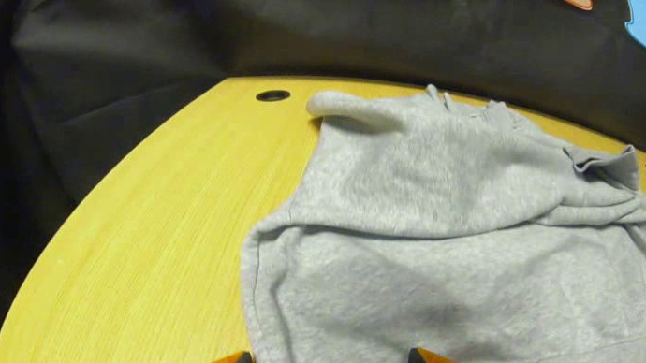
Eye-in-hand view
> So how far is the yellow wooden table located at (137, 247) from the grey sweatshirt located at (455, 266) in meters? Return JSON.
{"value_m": 0.232}
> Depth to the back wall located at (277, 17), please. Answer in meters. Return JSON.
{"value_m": 0.440}
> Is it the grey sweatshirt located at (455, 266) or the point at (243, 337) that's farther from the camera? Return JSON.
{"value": "grey sweatshirt located at (455, 266)"}
